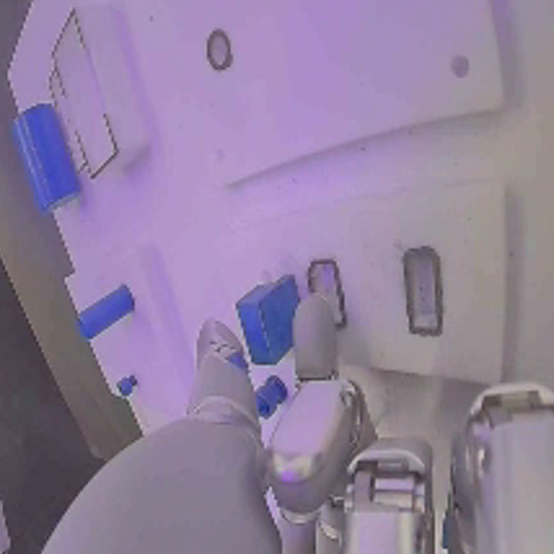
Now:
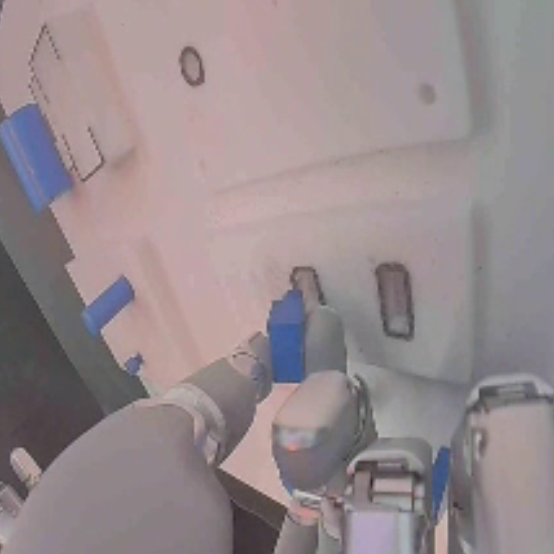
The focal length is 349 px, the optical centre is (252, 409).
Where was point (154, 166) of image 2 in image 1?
[167, 162]
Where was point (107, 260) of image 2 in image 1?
[108, 269]
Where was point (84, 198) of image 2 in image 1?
[91, 200]
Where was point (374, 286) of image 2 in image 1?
[400, 275]
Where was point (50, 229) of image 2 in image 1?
[51, 236]
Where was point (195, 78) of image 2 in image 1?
[221, 63]
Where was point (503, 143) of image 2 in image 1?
[533, 121]
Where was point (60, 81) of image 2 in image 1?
[81, 67]
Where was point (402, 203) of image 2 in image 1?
[431, 185]
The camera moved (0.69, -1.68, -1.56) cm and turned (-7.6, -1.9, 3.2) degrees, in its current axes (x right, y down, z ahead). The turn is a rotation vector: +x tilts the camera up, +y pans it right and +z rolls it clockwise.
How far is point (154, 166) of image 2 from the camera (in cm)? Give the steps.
Match in image 1: (167, 162)
Lens distortion: too large to triangulate
Depth: about 15.7 cm
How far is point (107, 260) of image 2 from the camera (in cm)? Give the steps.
Match in image 1: (108, 269)
Lens distortion: too large to triangulate
Depth: about 23.4 cm
